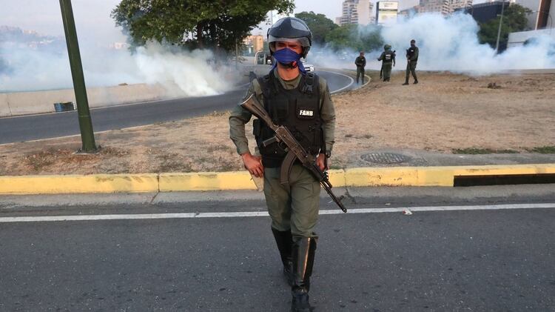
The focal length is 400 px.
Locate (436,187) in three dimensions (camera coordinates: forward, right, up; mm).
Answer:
(5043, 2003, -401)

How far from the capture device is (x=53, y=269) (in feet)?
10.8

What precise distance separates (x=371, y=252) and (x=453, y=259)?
2.17 feet

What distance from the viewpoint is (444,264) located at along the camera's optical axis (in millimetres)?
3227

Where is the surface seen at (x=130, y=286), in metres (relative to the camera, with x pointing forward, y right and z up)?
(3.03, -1.11, -0.99)

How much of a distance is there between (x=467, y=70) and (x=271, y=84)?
25353mm

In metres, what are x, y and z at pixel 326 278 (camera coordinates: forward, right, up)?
(3.10, 0.38, -0.95)

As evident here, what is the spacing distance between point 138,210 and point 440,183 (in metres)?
3.71

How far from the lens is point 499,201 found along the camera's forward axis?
457 cm

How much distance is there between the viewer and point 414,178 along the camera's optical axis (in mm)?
5082

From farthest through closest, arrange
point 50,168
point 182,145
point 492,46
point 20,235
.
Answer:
point 492,46, point 182,145, point 50,168, point 20,235

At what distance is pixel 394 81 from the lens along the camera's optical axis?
18984mm

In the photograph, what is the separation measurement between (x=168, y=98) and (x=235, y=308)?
16.5 meters

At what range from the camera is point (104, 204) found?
4.68 meters

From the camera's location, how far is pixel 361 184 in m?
5.08

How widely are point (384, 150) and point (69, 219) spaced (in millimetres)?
4471

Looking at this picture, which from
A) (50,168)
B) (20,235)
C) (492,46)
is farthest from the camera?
(492,46)

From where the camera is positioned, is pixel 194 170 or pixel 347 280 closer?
pixel 347 280

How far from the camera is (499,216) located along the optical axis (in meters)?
4.13

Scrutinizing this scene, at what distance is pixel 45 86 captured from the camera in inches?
829

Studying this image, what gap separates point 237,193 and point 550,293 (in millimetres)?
3274

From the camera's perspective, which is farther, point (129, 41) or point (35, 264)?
point (129, 41)

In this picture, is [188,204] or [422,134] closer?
[188,204]
